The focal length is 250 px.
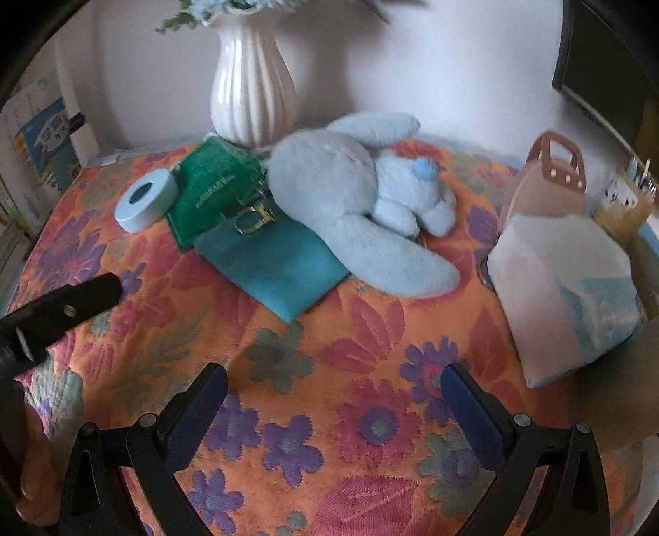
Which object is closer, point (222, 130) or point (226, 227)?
point (226, 227)

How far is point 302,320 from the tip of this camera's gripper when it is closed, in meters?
0.028

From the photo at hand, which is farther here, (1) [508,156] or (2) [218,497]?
(1) [508,156]

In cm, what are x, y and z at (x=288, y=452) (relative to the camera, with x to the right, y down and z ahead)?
(-2.0, 7.2, 9.8)

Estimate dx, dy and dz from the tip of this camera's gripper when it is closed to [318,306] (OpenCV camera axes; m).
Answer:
(-0.009, -0.029, 0.012)

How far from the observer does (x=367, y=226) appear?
139 millimetres

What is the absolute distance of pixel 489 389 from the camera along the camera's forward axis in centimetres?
11.3

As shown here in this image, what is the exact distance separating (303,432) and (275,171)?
142 millimetres

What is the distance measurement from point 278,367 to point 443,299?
103mm

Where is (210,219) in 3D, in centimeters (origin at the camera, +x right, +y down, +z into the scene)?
(-9.2, -5.4, 16.9)

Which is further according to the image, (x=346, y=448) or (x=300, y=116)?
(x=300, y=116)

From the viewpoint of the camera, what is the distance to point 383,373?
12.0 cm

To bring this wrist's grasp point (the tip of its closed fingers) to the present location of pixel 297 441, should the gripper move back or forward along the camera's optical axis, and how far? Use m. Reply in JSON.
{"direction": "back", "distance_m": 0.028}

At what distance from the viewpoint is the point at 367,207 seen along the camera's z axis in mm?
145

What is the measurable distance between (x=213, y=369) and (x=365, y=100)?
14.60 inches

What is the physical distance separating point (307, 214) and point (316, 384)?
9.4 cm

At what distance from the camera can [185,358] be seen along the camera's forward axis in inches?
4.71

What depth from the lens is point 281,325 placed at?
0.134 metres

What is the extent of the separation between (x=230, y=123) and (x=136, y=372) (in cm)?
23.6

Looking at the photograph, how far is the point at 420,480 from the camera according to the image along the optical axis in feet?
0.293

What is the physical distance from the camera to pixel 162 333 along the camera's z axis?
0.127 metres

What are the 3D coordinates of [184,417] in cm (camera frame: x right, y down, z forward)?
(-5.0, 4.2, 6.8)

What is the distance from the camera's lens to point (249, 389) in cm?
11.4

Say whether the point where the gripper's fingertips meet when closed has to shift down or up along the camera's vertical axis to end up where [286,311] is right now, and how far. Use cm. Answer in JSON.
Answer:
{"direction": "up", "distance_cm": 2.6}

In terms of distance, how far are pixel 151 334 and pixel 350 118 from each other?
20.9cm

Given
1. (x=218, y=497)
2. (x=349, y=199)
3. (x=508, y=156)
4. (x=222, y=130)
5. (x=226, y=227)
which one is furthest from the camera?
(x=508, y=156)

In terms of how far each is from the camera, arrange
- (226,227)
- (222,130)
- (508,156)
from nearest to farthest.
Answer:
(226,227)
(222,130)
(508,156)
